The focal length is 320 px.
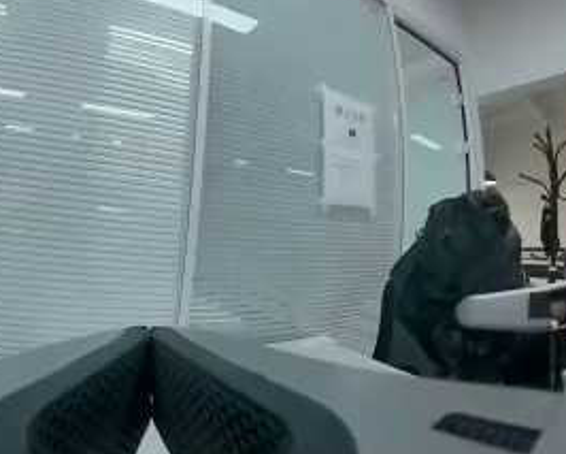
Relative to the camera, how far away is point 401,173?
4.677ft

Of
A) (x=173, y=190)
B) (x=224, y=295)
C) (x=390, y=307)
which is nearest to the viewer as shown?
(x=173, y=190)

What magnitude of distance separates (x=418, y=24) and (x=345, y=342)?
5.220 ft

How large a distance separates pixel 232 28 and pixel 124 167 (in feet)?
1.848

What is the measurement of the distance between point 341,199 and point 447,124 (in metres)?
1.072

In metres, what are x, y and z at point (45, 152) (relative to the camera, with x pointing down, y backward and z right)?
(-0.163, -0.585, -0.534)

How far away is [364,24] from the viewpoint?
130.4 centimetres

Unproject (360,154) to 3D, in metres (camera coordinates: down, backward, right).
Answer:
(-0.260, -1.244, 0.296)

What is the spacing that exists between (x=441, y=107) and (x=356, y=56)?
782mm

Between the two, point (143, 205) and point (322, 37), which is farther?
point (322, 37)

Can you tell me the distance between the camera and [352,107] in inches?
47.82

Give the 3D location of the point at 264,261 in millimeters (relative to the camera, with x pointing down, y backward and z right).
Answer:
(101, -989, -51)

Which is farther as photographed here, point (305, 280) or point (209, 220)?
point (305, 280)

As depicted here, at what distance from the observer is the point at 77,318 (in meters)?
0.664

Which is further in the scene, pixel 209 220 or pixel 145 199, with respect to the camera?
pixel 209 220

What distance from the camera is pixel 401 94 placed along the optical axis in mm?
1432

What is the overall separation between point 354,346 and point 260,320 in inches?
18.66

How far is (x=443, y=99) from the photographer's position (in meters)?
1.806

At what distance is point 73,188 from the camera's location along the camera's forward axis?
2.085ft

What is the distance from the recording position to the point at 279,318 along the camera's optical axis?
1042mm

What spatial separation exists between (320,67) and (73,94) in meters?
0.856

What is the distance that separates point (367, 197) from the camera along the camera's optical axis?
1273 mm

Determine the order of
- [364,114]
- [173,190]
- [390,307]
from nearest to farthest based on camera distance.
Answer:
[173,190]
[390,307]
[364,114]
